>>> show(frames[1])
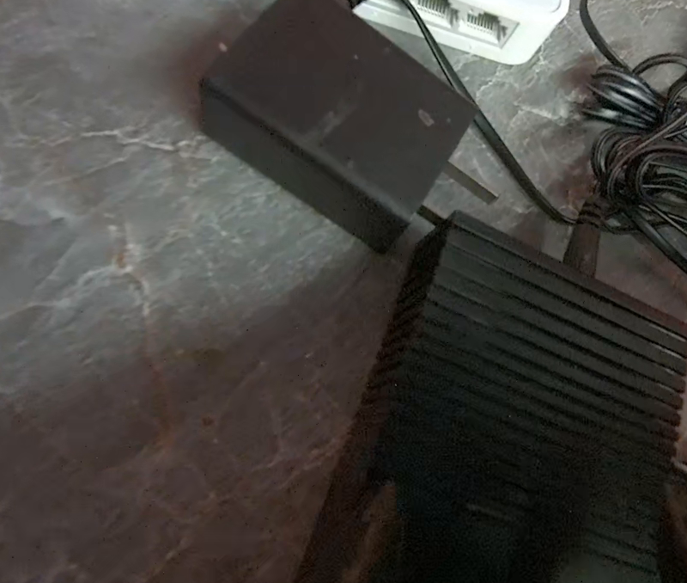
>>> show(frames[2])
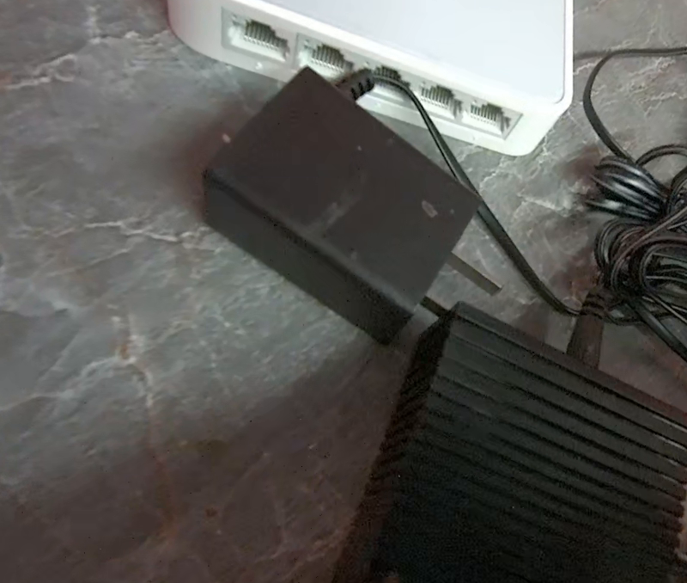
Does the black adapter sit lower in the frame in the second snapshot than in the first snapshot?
Yes.
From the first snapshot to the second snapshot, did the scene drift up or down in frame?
Down.
